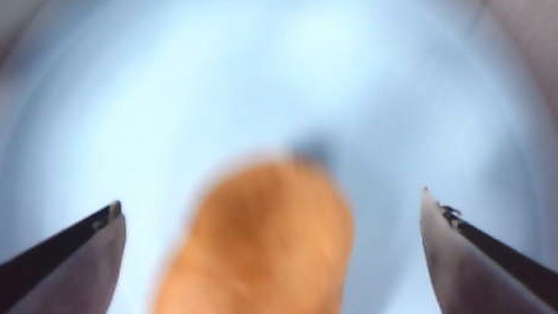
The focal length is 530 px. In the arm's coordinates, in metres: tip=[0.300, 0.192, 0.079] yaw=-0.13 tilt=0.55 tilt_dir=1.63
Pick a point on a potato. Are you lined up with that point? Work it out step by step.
Potato: pixel (255, 280)
Spot straight below the gripper: (282, 214)
Offset right in the image ≈ -0.009 m
Offset up in the image ≈ -0.018 m
Image right, in the arm's axes = (cos(yaw), sin(yaw)) = (cos(-0.13), sin(-0.13)) = (0.992, -0.130)
Image up, in the arm's axes = (-sin(yaw), cos(yaw)) = (0.130, 0.992)
Move = offset right × image right + offset up × image up = -0.009 × (0.992, -0.130) + (-0.018) × (0.130, 0.992) = (-0.011, -0.017) m
Target = tip + move = (0.300, 0.192) + (-0.011, -0.017) = (0.289, 0.175) m
Distance to move = √((-0.011)² + (-0.017)²) = 0.02025 m
Lined up (within 0.02 m)? 0.02025 ≥ 0.02, so no
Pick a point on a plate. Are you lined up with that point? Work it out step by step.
Plate: pixel (277, 57)
Spot straight below the gripper: (282, 214)
Offset right in the image ≈ -0.007 m
Offset up in the image ≈ 0.061 m
Image right, in the arm's axes = (cos(yaw), sin(yaw)) = (cos(-0.13), sin(-0.13)) = (0.992, -0.130)
Image up, in the arm's axes = (-sin(yaw), cos(yaw)) = (0.130, 0.992)
Move = offset right × image right + offset up × image up = -0.007 × (0.992, -0.130) + 0.061 × (0.130, 0.992) = (0.001, 0.061) m
Target = tip + move = (0.300, 0.192) + (0.001, 0.061) = (0.301, 0.253) m
Distance to move = √(0.001² + 0.061²) = 0.061 m
Lined up (within 0.02 m)? 0.061 ≥ 0.02, so no
